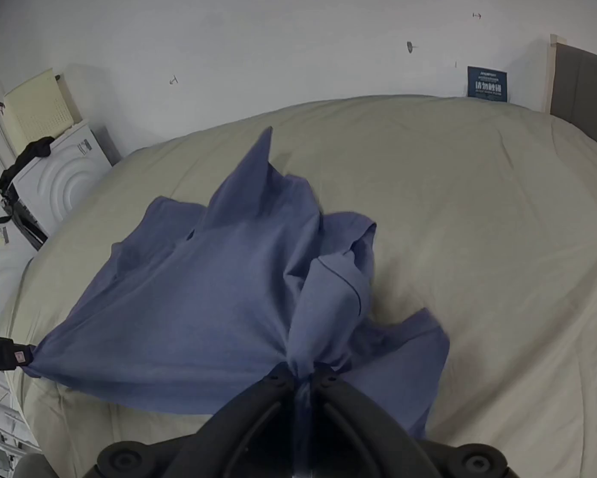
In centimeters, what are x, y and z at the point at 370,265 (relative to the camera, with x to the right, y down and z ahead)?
(7.0, 2.6, 23.1)

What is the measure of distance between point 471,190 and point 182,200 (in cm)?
49.2

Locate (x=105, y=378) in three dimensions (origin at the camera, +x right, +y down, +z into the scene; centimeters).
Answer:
(-20.0, 13.6, 16.8)

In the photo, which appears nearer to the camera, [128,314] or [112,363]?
[112,363]

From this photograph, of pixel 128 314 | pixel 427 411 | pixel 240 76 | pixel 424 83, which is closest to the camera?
pixel 427 411

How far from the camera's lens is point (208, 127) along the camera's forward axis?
1.02m

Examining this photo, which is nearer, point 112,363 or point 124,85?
point 112,363

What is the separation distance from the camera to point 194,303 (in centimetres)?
22.2

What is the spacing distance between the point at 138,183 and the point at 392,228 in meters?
0.72

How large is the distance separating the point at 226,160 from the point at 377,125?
1.156 feet

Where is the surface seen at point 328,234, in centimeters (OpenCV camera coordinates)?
(3.2, -0.5, 25.6)

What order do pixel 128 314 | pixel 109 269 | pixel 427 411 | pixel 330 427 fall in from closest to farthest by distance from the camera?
pixel 330 427, pixel 427 411, pixel 128 314, pixel 109 269

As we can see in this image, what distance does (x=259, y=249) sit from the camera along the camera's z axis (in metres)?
0.24

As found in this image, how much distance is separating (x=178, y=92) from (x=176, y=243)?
3.225ft

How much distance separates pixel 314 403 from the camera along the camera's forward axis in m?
0.08

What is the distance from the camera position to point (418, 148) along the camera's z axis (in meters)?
0.38

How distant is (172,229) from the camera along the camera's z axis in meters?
0.36

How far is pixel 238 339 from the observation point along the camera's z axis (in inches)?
7.22

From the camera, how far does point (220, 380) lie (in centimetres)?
16.1

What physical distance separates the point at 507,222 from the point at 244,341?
12.55 inches

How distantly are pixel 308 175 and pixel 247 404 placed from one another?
1.172ft

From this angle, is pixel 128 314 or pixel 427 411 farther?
pixel 128 314

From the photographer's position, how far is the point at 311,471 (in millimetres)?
72
